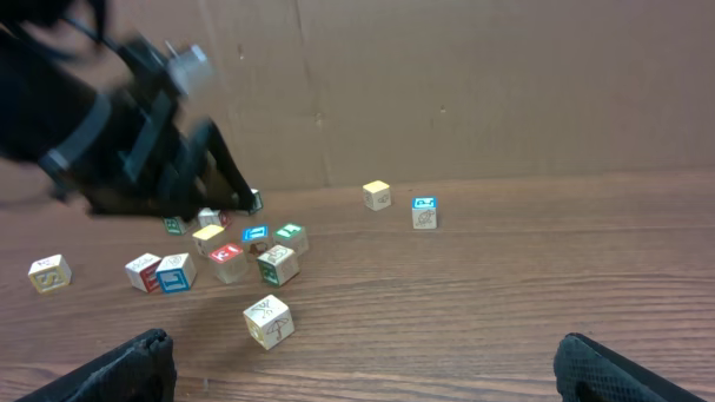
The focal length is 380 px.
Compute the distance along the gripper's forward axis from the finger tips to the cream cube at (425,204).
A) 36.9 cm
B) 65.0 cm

A

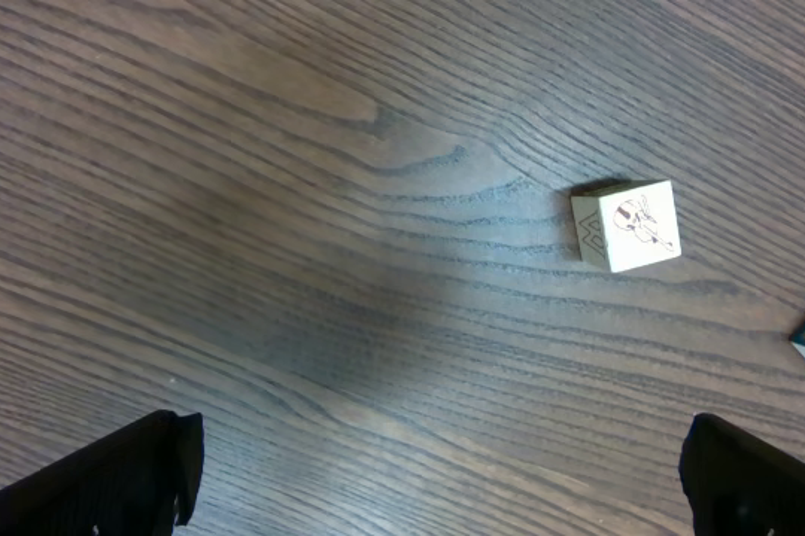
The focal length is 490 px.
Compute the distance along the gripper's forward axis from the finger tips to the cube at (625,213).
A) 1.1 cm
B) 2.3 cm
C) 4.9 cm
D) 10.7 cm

D

